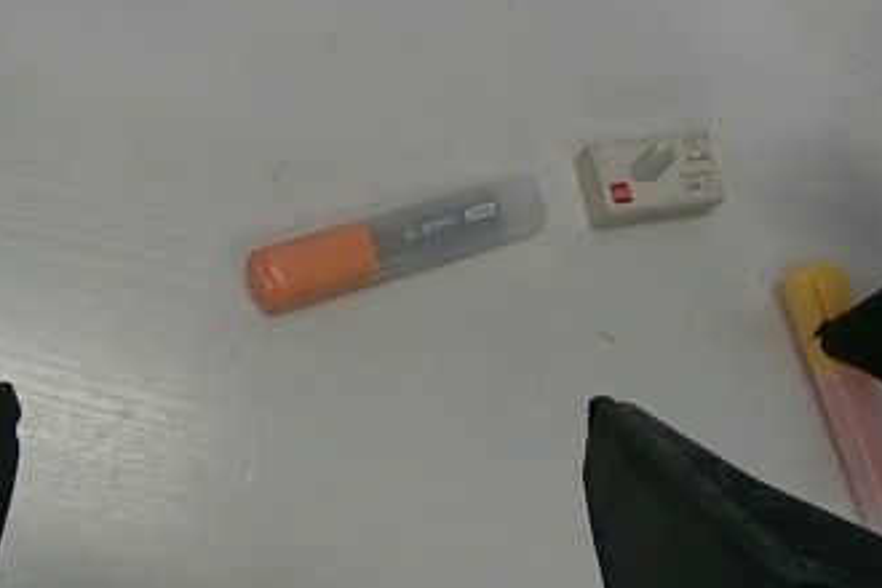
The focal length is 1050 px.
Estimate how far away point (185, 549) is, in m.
0.360
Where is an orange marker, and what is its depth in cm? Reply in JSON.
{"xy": [298, 273], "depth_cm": 37.2}
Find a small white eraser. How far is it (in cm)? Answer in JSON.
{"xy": [642, 180], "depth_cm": 41.1}
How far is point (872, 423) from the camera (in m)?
0.416
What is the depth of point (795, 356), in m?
0.426
